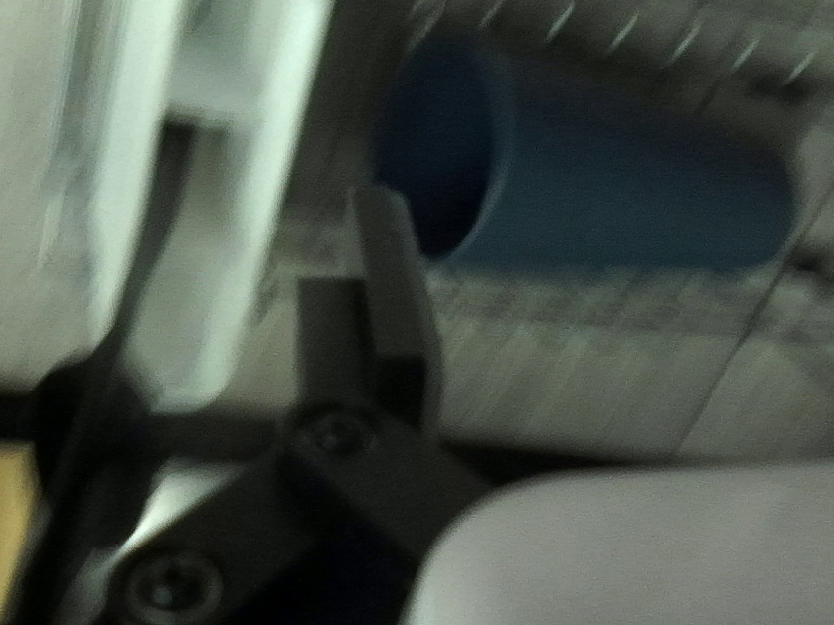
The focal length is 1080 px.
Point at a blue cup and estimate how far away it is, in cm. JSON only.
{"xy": [563, 178], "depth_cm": 35.8}
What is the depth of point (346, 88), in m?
0.426
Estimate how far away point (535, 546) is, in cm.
7.9
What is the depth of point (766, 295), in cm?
52.7
